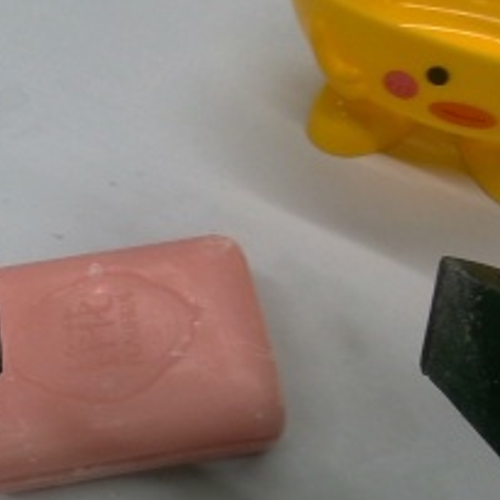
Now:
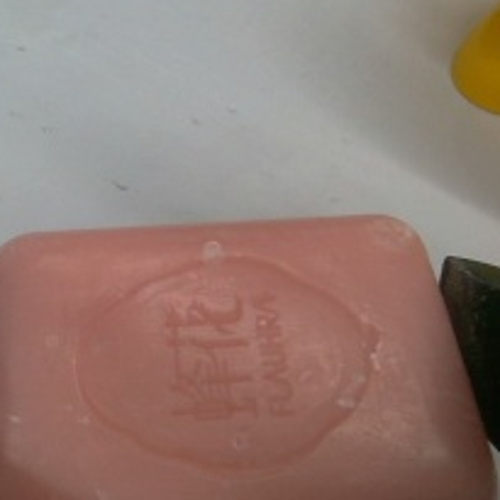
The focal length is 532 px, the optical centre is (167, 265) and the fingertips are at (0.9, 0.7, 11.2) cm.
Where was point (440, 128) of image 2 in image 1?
[295, 170]
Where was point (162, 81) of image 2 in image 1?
[88, 157]
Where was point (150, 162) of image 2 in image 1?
[78, 216]
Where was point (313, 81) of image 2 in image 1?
[201, 146]
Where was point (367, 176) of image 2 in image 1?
[238, 210]
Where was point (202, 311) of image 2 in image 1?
[87, 306]
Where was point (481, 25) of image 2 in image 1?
[319, 94]
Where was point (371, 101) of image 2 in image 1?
[245, 155]
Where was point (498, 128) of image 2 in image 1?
[341, 166]
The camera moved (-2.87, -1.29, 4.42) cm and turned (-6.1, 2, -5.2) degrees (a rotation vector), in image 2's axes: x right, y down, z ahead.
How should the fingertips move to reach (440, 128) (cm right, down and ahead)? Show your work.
Match in image 1: (295, 170)
Lens distortion: small
Corrected for the turn = (295, 170) rotated by (6.1, -2, 5.2) degrees = (289, 123)
Shift in x = 289 - 440 = -151 px
Pixels from centre = 289 - 167 = 122 px
Depth = (focal length · move right - pixels from centre · move ahead) / shift = (532 · (-2.87) - 122 · 4.42) / (-151) = (-1526.84 - 539.24) / (-151) = -2066.08 / (-151) = 13.7 cm
Right of the camera = (x - centre x) · depth / focal length = (440 - 167) · 13.7 / 532 = 7.0 cm
Down from the camera = (y - centre y) · depth / focal length = (128 - 265) · 13.7 / 532 = -3.5 cm
Offset = (right, down, depth) - fingertips = (7.0, -3.5, 13.7) - (0.9, 0.7, 11.2) = (6.1, -4.2, 2.5) cm
Would the fingertips close on that exact spot? no
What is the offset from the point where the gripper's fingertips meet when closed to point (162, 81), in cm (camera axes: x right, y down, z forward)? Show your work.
Match in image 1: (88, 157)
Lens distortion: small
Corrected for the turn = (88, 157) rotated by (6.1, -2, 5.2) degrees = (79, 88)
Shift in x = 79 - 162 = -83 px
Pixels from centre = 79 - 167 = -88 px
Depth = (focal length · move right - pixels from centre · move ahead) / shift = (532 · (-2.87) - (-88) · 4.42) / (-83) = (-1526.84 - (-388.96)) / (-83) = -1137.88 / (-83) = 13.7 cm
Right of the camera = (x - centre x) · depth / focal length = (162 - 167) · 13.7 / 532 = -0.1 cm
Down from the camera = (y - centre y) · depth / focal length = (81 - 265) · 13.7 / 532 = -4.7 cm
Offset = (right, down, depth) - fingertips = (-0.1, -4.7, 13.7) - (0.9, 0.7, 11.2) = (-1.0, -5.4, 2.5) cm
Would the fingertips close on that exact spot? no
